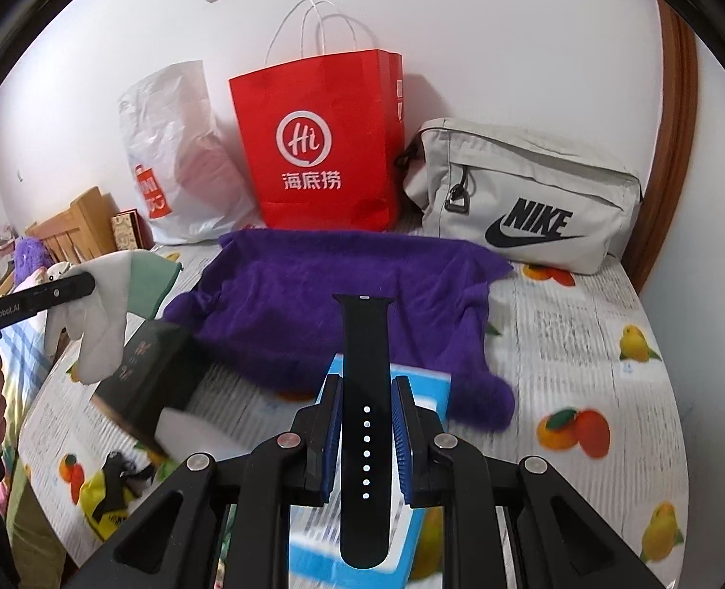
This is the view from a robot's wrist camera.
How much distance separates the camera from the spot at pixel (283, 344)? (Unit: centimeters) 30.0 cm
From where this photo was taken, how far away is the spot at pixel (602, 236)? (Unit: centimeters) 30.7 cm
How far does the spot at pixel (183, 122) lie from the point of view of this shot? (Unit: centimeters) 33.1 cm
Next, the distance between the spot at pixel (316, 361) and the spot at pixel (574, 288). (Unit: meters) 0.351 m
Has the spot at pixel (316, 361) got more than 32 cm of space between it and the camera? nope
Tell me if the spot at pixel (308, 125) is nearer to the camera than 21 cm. nope
